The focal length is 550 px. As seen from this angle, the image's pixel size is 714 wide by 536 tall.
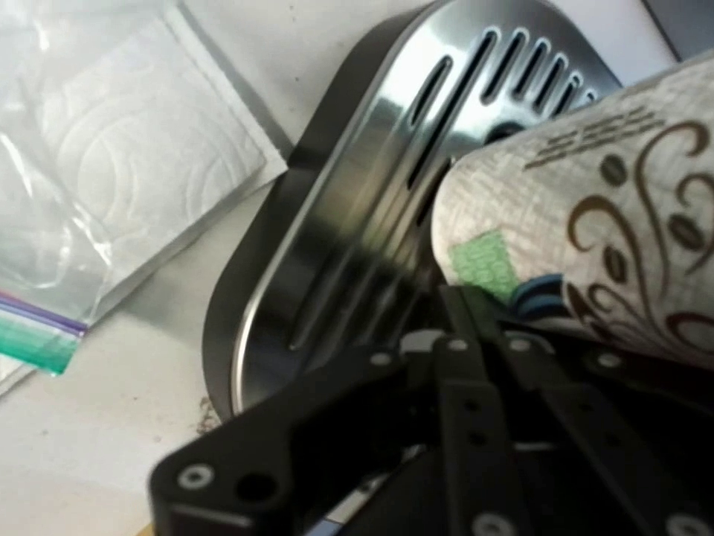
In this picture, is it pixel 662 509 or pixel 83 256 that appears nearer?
pixel 662 509

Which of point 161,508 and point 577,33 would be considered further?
point 577,33

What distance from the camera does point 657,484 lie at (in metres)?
0.077

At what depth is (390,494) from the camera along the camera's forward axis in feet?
0.284

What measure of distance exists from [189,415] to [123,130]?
9.9cm

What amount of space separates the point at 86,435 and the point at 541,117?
0.194 metres

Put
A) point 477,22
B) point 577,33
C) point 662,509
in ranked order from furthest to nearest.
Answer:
point 577,33, point 477,22, point 662,509

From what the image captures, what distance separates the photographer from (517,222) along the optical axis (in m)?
0.146

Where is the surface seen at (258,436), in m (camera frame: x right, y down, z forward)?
(-0.017, 0.030, 0.096)

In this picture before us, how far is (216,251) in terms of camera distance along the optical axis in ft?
0.622

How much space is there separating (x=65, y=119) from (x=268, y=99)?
2.55 inches

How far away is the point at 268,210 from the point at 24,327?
7.9cm

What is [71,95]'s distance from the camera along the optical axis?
0.519 ft

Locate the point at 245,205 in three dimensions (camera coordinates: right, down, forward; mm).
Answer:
(-39, -22, 190)

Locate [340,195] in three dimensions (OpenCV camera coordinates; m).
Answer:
(-0.005, -0.022, 0.168)

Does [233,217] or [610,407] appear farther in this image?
[233,217]

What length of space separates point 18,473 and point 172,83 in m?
0.131

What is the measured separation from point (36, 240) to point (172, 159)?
0.149ft

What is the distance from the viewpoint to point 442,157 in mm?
184

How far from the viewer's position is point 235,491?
0.085 m

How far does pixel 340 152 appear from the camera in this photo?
0.546ft

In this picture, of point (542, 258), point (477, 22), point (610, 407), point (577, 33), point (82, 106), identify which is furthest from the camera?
point (577, 33)

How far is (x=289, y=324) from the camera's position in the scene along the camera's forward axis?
0.165 m
